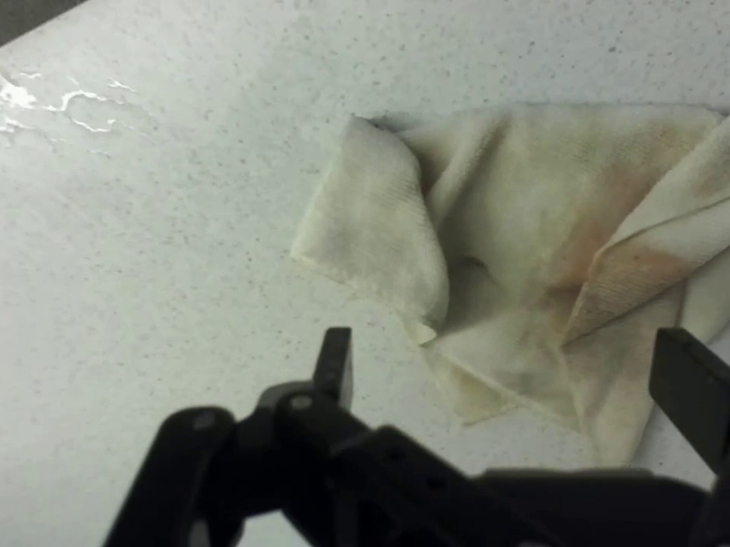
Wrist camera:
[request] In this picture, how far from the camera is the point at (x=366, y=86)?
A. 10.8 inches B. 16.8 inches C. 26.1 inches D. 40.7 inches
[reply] A
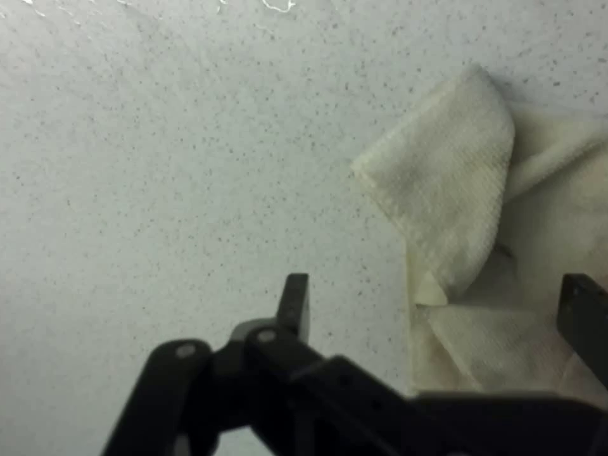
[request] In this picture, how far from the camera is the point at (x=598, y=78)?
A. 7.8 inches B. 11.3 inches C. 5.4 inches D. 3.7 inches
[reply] A
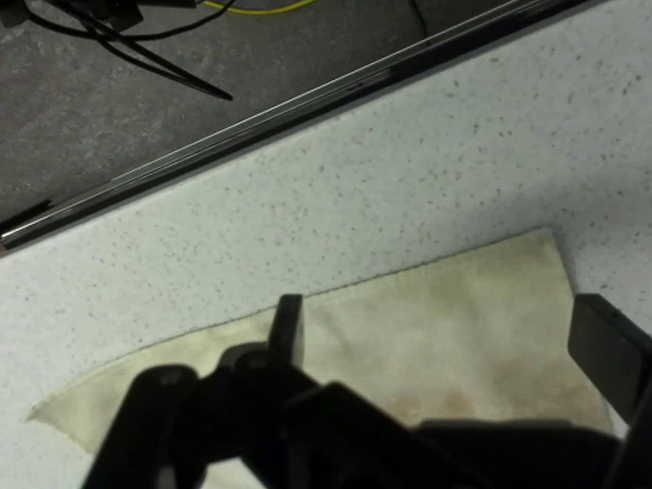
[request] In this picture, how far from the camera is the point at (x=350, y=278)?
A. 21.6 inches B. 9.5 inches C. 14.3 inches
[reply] B
